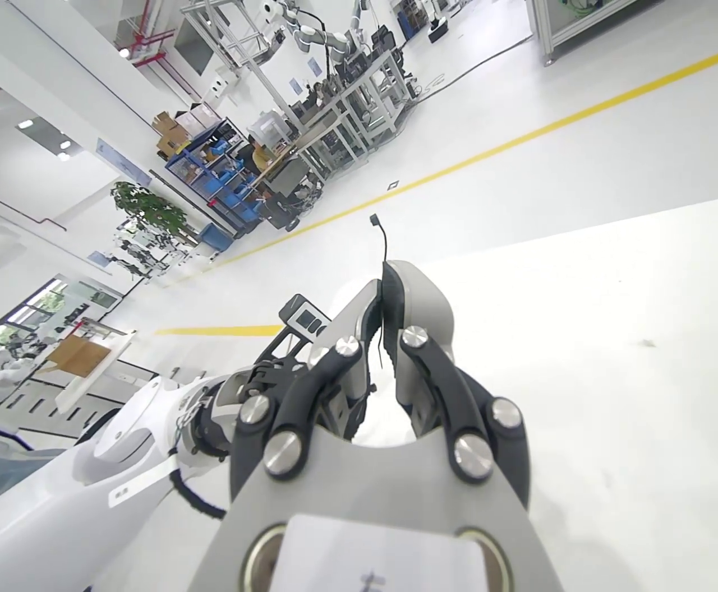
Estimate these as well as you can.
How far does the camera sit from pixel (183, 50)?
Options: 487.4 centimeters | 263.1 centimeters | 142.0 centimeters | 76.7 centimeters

487.4 centimeters

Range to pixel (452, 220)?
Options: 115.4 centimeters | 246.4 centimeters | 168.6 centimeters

168.6 centimeters

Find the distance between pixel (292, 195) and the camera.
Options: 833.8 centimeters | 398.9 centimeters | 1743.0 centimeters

398.9 centimeters

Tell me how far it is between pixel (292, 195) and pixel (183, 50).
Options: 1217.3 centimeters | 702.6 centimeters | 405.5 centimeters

405.5 centimeters

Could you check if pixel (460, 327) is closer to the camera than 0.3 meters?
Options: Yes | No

No

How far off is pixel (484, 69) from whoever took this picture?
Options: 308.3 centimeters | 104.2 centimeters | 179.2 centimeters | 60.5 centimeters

308.3 centimeters

